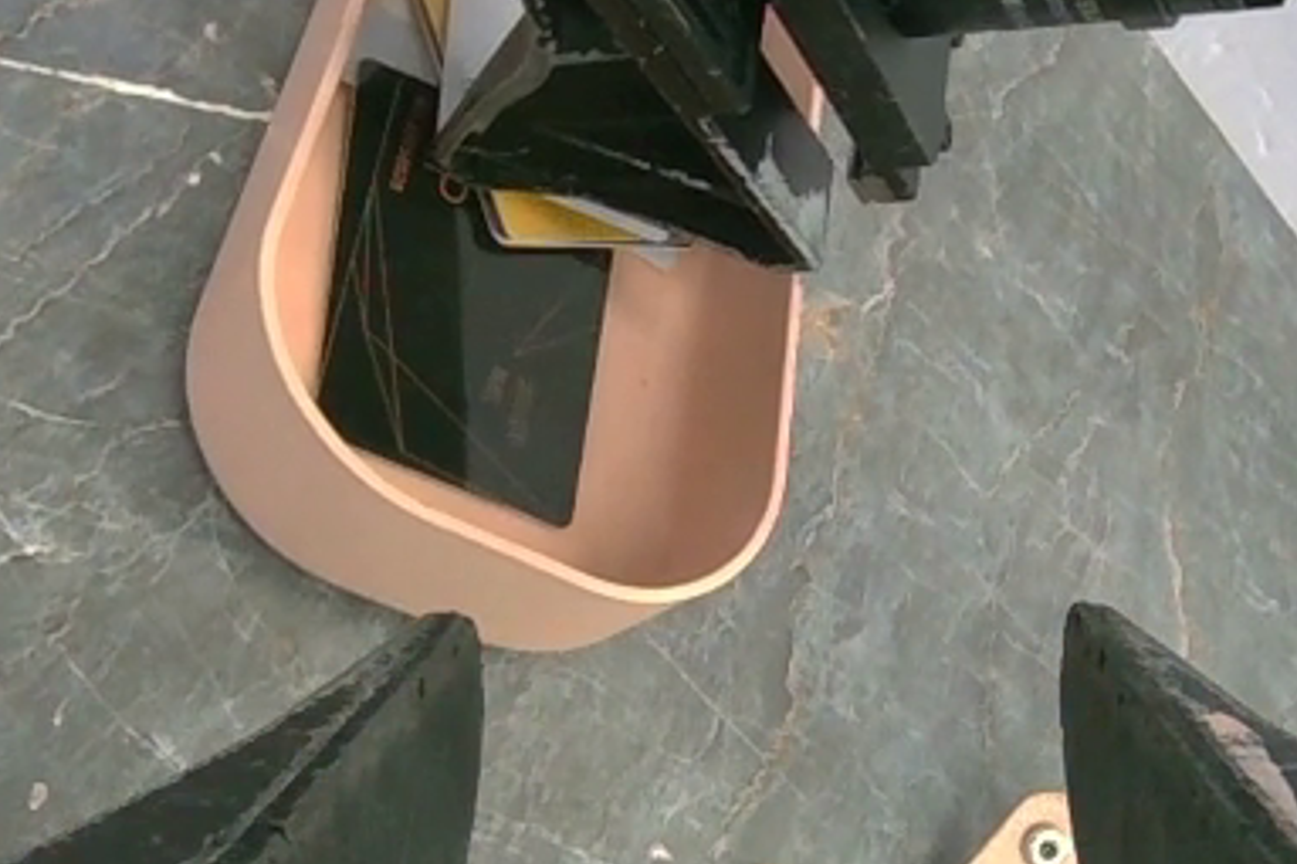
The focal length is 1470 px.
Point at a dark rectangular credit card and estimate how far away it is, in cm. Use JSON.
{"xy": [469, 320], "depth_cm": 28.5}
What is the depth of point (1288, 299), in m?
0.537
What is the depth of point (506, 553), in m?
0.227
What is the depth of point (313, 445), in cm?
21.8
